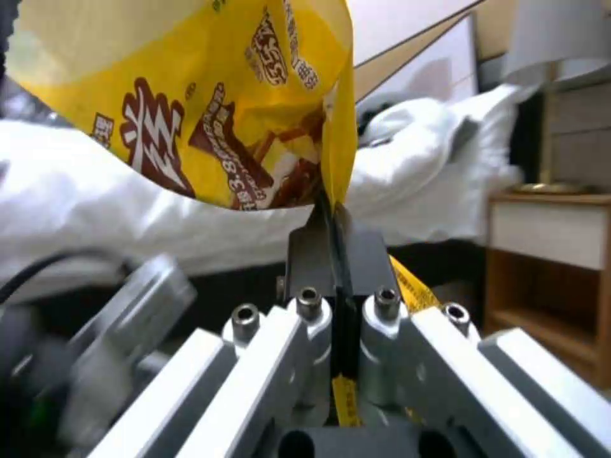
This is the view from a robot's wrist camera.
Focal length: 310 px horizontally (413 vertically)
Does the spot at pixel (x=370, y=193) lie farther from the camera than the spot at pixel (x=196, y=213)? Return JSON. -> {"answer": true}
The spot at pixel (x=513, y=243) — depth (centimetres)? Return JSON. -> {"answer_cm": 109.5}
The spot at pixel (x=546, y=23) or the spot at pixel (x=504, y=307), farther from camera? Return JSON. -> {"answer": "spot at pixel (x=504, y=307)"}
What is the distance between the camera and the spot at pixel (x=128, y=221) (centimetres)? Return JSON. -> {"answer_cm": 61.3}
